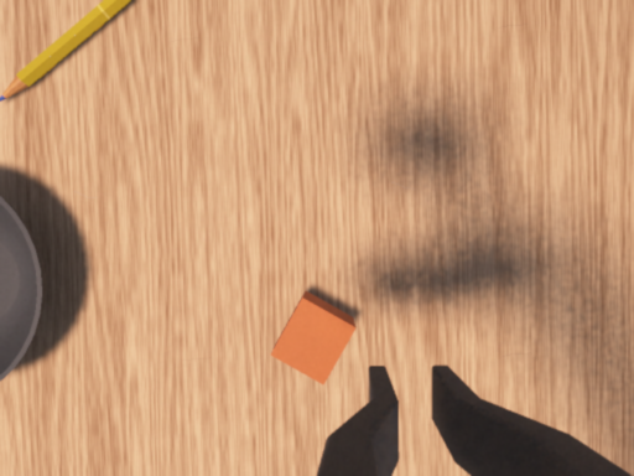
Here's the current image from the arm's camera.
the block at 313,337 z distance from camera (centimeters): 25
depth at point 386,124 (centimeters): 27
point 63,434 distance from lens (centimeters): 29
